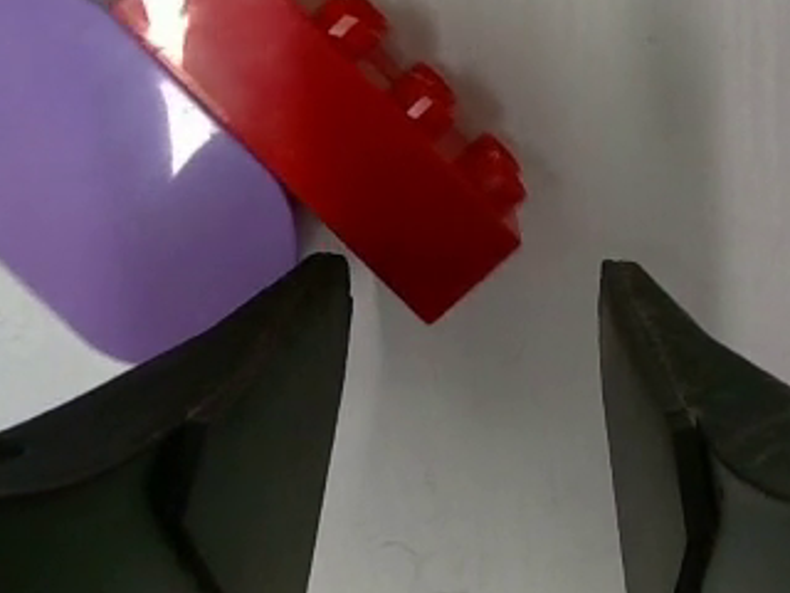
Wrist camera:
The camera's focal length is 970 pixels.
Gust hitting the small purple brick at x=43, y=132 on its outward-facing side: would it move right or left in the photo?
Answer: right
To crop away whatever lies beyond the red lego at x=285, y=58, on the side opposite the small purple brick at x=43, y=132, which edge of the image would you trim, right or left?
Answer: right
